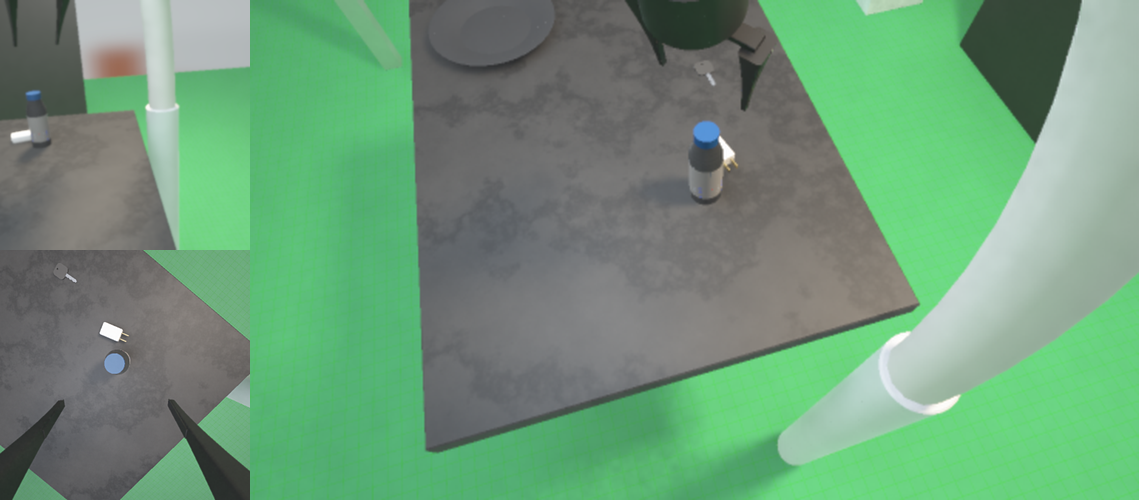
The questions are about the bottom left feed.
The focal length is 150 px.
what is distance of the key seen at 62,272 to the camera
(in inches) 12.6
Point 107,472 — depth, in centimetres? 38.2
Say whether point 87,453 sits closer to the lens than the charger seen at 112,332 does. Nope
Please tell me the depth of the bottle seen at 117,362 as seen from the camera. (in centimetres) 22.1
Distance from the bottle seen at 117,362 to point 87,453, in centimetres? 28.0
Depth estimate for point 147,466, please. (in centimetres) 37.5
